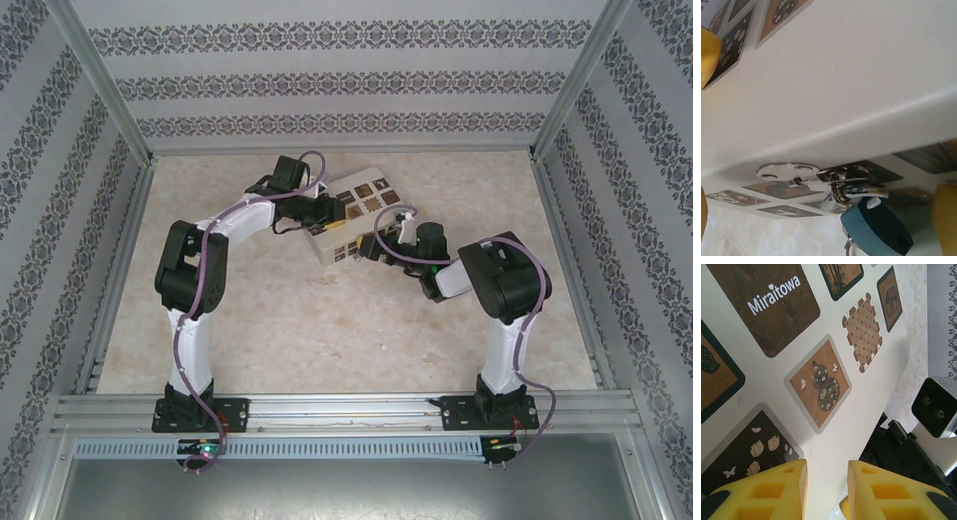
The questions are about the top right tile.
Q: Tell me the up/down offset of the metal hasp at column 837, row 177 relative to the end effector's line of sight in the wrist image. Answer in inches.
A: Roughly 0.5in up.
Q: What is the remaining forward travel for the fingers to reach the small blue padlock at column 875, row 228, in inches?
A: Approximately 0.2in.
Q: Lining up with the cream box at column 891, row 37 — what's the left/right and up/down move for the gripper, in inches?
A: Needs 0.5in right and 2.3in up to point at the cream box at column 891, row 37.
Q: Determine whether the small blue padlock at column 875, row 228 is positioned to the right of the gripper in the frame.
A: Yep
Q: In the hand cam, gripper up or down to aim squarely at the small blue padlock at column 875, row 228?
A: Move down in the image.
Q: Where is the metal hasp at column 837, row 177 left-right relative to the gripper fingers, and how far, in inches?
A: Best guess: 0.2in right.
